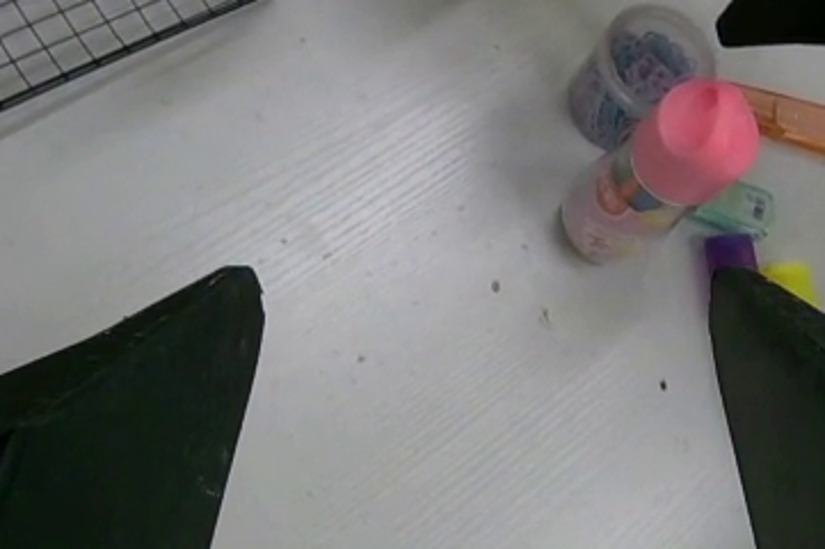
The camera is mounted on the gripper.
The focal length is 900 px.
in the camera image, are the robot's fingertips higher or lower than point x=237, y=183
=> lower
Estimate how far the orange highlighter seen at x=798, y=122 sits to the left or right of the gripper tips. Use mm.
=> right 162 mm
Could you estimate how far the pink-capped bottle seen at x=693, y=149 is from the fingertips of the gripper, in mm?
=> 191 mm
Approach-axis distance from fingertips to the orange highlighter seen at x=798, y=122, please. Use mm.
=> 251 mm
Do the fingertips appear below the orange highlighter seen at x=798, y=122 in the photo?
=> yes
